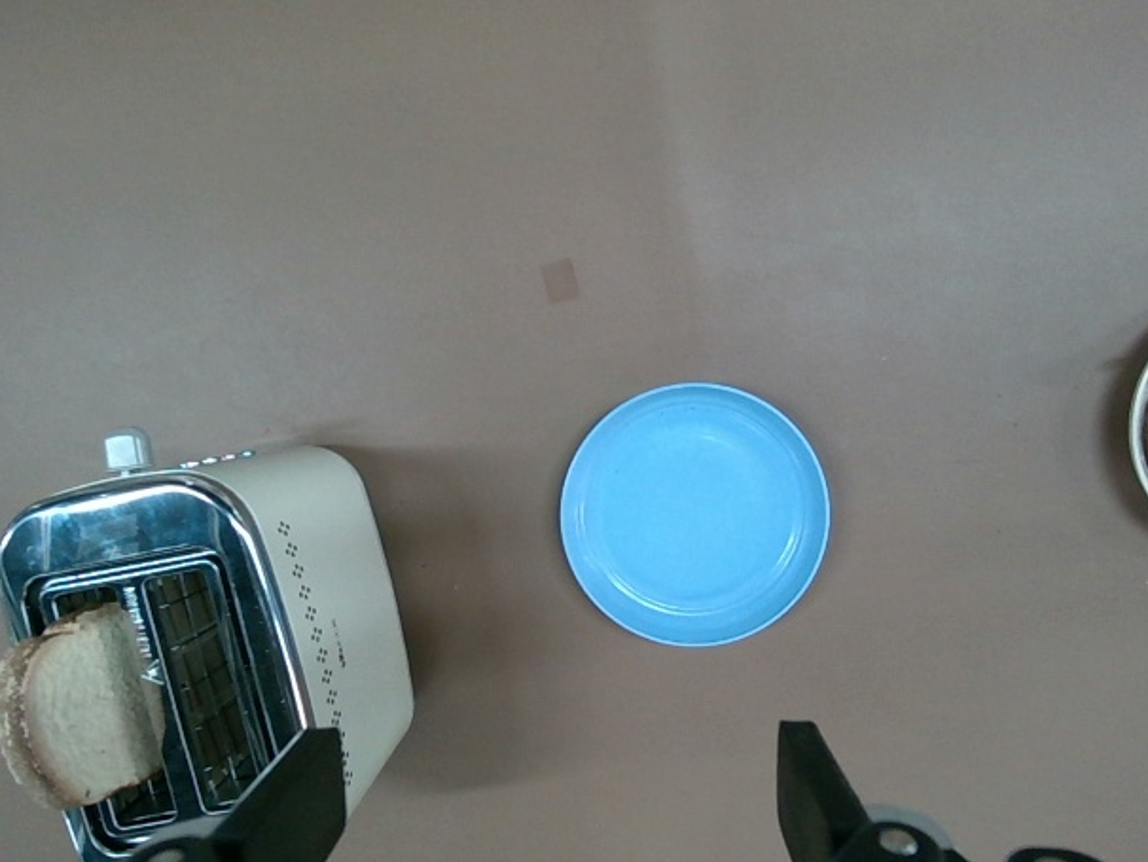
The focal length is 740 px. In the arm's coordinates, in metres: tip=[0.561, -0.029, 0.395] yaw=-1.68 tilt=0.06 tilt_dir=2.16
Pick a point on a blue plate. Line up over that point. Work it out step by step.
Blue plate: pixel (696, 497)
Spot straight below the gripper: (623, 478)
Gap right in the image ≈ 0.055 m
Gap up in the image ≈ -0.015 m
Image right, in the arm's axes = (cos(yaw), sin(yaw)) = (cos(-1.68), sin(-1.68)) = (-0.109, -0.994)
Image up, in the arm's axes = (-sin(yaw), cos(yaw)) = (0.994, -0.109)
Move = gap right × image right + gap up × image up = 0.055 × (-0.109, -0.994) + (-0.015) × (0.994, -0.109) = (-0.021, -0.053) m
Goal = tip + move = (0.561, -0.029) + (-0.021, -0.053) = (0.540, -0.082) m
Distance to move = √((-0.021)² + (-0.053)²) = 0.057 m
Already lined up (within 0.02 m)? 0.057 ≥ 0.02, so no
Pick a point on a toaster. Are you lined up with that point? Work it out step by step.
Toaster: pixel (241, 559)
Spot straight below the gripper: (623, 478)
Gap right in the image ≈ -0.201 m
Gap up in the image ≈ -0.015 m
Image right, in the arm's axes = (cos(yaw), sin(yaw)) = (cos(-1.68), sin(-1.68)) = (-0.109, -0.994)
Image up, in the arm's axes = (-sin(yaw), cos(yaw)) = (0.994, -0.109)
Move = gap right × image right + gap up × image up = -0.201 × (-0.109, -0.994) + (-0.015) × (0.994, -0.109) = (0.007, 0.201) m
Goal = tip + move = (0.561, -0.029) + (0.007, 0.201) = (0.568, 0.172) m
Distance to move = √(0.007² + 0.201²) = 0.201 m
Lined up (within 0.02 m)? 0.201 ≥ 0.02, so no
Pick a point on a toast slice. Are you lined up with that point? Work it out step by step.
Toast slice: pixel (82, 715)
Spot straight below the gripper: (623, 478)
Gap right in the image ≈ -0.283 m
Gap up in the image ≈ -0.092 m
Image right, in the arm's axes = (cos(yaw), sin(yaw)) = (cos(-1.68), sin(-1.68)) = (-0.109, -0.994)
Image up, in the arm's axes = (-sin(yaw), cos(yaw)) = (0.994, -0.109)
Move = gap right × image right + gap up × image up = -0.283 × (-0.109, -0.994) + (-0.092) × (0.994, -0.109) = (-0.061, 0.291) m
Goal = tip + move = (0.561, -0.029) + (-0.061, 0.291) = (0.500, 0.262) m
Distance to move = √((-0.061)² + 0.291²) = 0.297 m
Lined up (within 0.02 m)? 0.297 ≥ 0.02, so no
